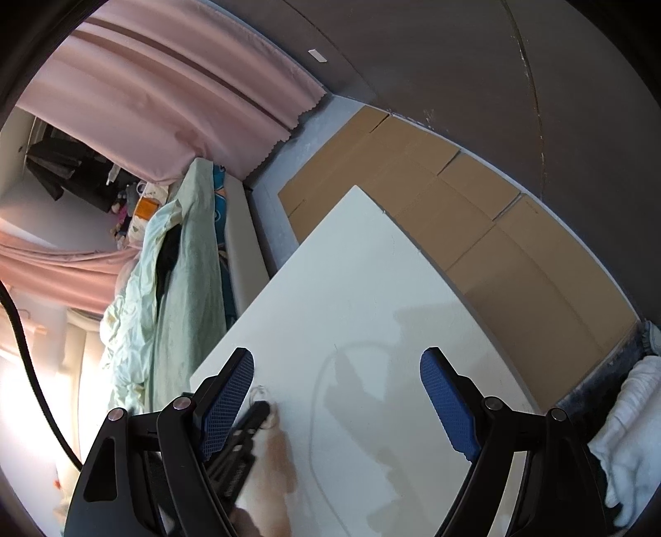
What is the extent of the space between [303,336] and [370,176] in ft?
2.54

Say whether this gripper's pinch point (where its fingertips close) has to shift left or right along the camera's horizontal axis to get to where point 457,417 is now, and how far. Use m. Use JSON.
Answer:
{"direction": "right", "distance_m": 0.041}

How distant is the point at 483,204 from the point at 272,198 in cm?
104.5

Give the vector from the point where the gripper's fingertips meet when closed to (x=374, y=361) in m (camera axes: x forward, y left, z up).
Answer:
(0.053, -0.029, -0.020)

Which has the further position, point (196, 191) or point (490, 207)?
point (196, 191)

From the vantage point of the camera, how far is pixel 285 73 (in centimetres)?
101.0

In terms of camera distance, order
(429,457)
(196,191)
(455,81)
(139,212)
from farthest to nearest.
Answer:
(139,212) → (196,191) → (455,81) → (429,457)

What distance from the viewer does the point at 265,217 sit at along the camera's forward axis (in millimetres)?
1259

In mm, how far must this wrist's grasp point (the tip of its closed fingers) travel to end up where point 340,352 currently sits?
78

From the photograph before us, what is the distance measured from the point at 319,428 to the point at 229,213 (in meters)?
1.01

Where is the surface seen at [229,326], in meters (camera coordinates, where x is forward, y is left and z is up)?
(0.607, 0.268, -0.107)

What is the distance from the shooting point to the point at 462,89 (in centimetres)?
38.1

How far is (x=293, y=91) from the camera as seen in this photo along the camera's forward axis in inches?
43.78

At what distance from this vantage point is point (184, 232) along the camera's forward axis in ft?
2.40

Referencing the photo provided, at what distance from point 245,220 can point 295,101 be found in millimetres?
785

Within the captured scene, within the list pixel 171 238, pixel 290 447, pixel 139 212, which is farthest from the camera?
pixel 139 212

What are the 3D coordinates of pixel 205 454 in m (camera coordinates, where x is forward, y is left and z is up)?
(0.060, 0.041, -0.054)

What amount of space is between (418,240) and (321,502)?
63.6 cm

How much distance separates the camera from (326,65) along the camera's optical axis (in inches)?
32.84

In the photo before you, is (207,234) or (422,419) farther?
(207,234)

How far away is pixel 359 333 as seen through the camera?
0.20 m

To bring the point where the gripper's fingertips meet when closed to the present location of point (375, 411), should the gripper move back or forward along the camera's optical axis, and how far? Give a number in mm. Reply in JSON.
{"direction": "forward", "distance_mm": 40}

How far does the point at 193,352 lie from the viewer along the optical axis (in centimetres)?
45.3

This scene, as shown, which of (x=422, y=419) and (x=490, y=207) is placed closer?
(x=422, y=419)

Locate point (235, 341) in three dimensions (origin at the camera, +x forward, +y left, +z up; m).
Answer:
(0.316, 0.132, -0.076)

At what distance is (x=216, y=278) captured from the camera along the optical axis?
668 mm

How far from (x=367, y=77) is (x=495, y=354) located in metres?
0.98
